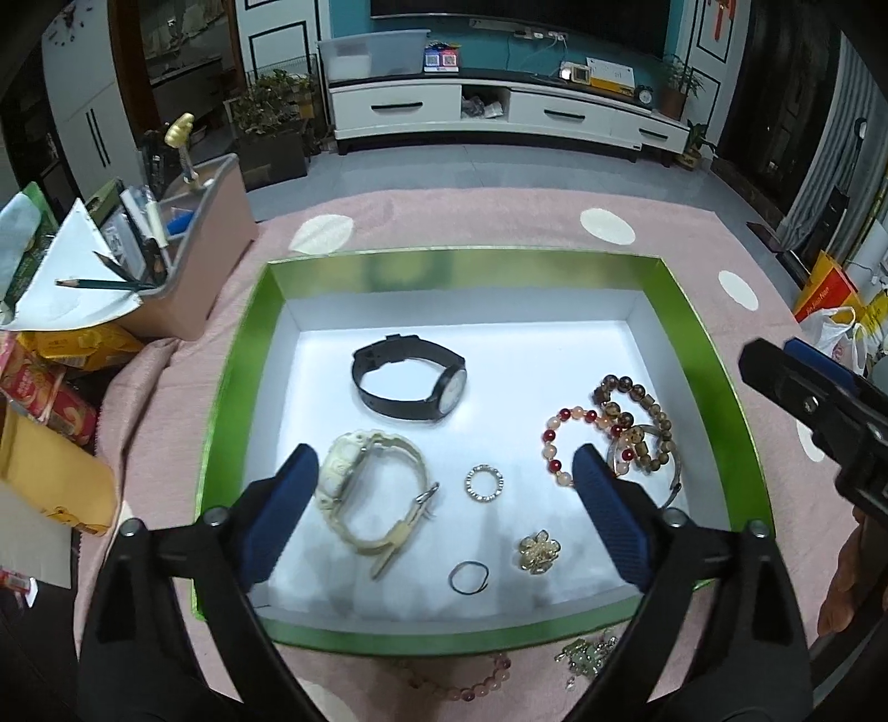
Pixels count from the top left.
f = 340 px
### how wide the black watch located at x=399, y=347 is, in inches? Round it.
My estimate is 3 in.

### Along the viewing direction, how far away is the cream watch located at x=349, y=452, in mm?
About 159 mm from the camera.

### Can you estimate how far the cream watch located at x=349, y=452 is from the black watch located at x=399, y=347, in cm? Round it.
Close to 9 cm.

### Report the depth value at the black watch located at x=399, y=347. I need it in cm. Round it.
I'd estimate 23 cm.

